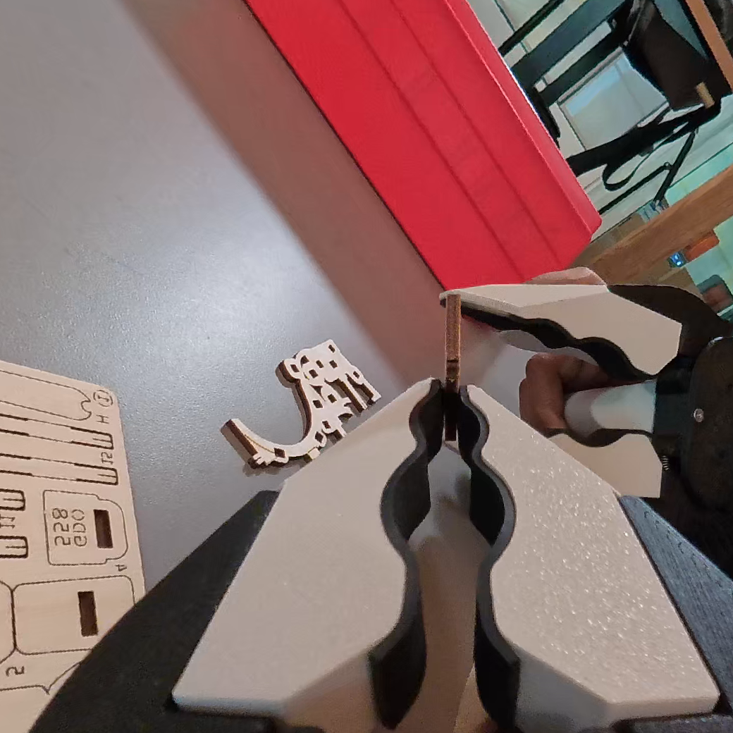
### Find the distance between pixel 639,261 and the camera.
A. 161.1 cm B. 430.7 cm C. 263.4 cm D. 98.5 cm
C.

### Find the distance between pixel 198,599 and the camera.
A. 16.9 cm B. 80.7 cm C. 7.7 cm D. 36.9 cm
C.

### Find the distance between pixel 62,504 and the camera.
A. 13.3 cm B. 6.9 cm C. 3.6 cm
A.

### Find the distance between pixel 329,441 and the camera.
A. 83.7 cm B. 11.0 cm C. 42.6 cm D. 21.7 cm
D.

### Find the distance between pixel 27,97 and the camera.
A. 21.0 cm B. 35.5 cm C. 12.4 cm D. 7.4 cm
A.

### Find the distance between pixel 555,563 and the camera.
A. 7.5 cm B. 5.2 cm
A.

